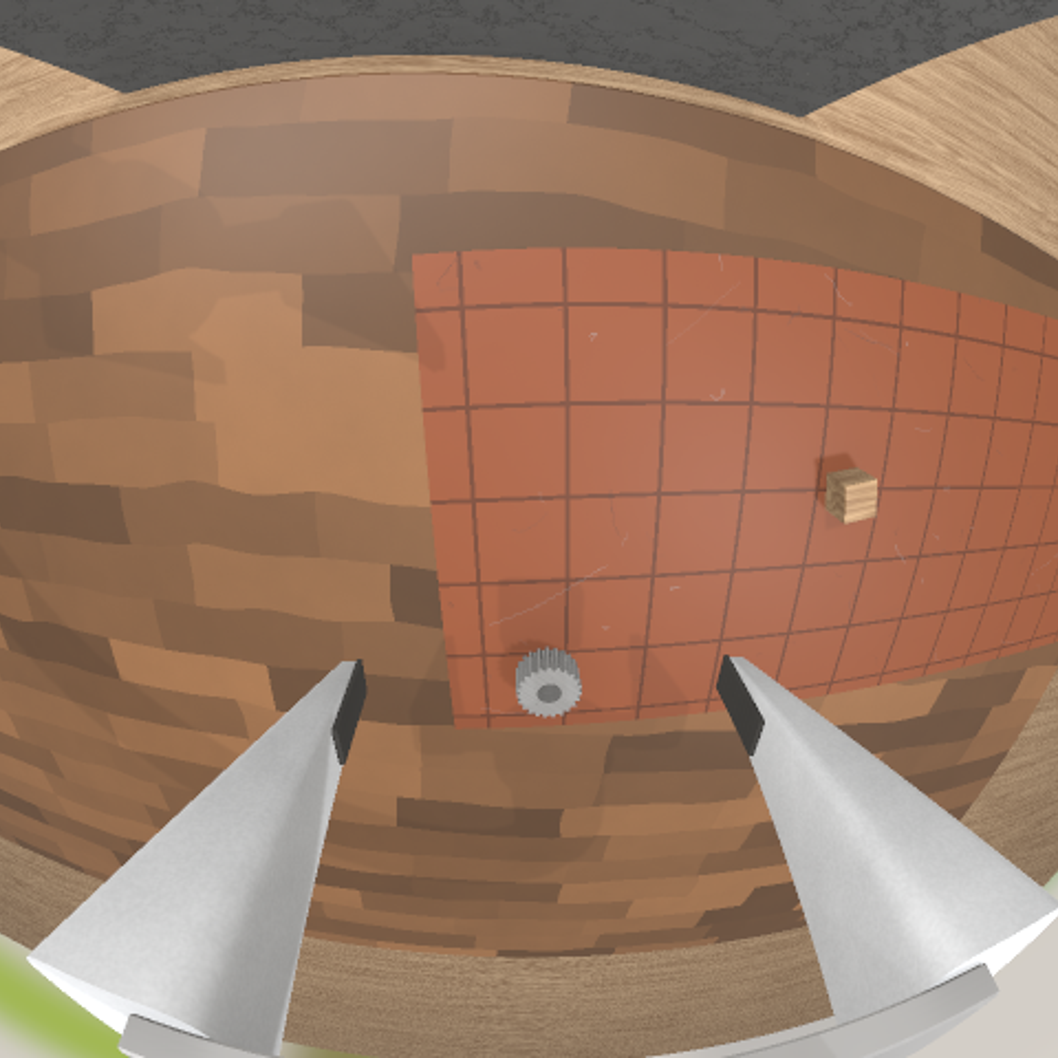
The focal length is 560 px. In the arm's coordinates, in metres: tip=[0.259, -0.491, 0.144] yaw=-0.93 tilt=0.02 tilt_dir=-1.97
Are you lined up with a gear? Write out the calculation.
Gear: at (547, 671)
Going straight down, the gripper lands at: (522, 485)
Offset right in the image: about 0.013 m
Offset up in the image: about -0.090 m
Image right, in the arm's axes = (cos(yaw), sin(yaw)) = (cos(-0.93), sin(-0.93)) = (0.598, -0.802)
Image up, in the arm's axes = (-sin(yaw), cos(yaw)) = (0.802, 0.598)
Move = offset right * image right + offset up * image up = 0.013 * (0.598, -0.802) + (-0.090) * (0.802, 0.598) = (-0.064, -0.064) m
Goal = tip + move = (0.259, -0.491) + (-0.064, -0.064) = (0.195, -0.555) m
Length of the move = sqrt((-0.064)^2 + (-0.064)^2) = 0.091 m
Lined up (within 0.02 m)? 0.091 >= 0.02, so no
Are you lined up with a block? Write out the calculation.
Block: at (851, 494)
Going straight down, the gripper lands at: (522, 485)
Offset right in the image: about 0.156 m
Offset up in the image: about 0.005 m
Image right, in the arm's axes = (cos(yaw), sin(yaw)) = (cos(-0.93), sin(-0.93)) = (0.598, -0.802)
Image up, in the arm's axes = (-sin(yaw), cos(yaw)) = (0.802, 0.598)
Move = offset right * image right + offset up * image up = 0.156 * (0.598, -0.802) + 0.005 * (0.802, 0.598) = (0.097, -0.122) m
Goal = tip + move = (0.259, -0.491) + (0.097, -0.122) = (0.356, -0.613) m
Length of the move = sqrt(0.097^2 + (-0.122)^2) = 0.156 m
Lined up (within 0.02 m)? 0.156 >= 0.02, so no
